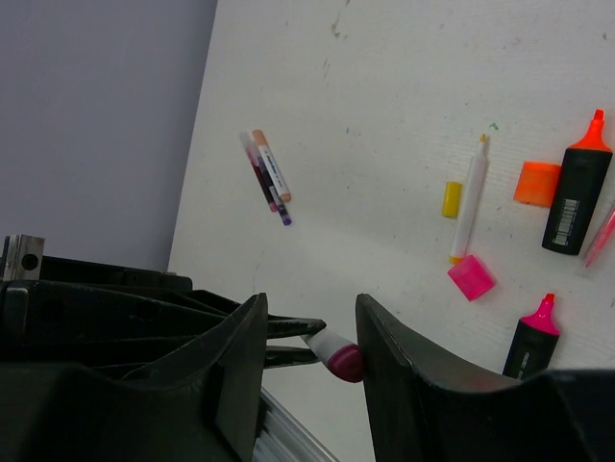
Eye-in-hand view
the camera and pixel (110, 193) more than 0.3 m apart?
Yes.

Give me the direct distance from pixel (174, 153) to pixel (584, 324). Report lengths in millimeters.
663 mm.

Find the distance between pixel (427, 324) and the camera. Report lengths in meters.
0.349 m.

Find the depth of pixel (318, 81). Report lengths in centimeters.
45.5 cm.

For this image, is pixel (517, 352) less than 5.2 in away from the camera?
No.

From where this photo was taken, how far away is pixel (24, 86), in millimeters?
523 mm.

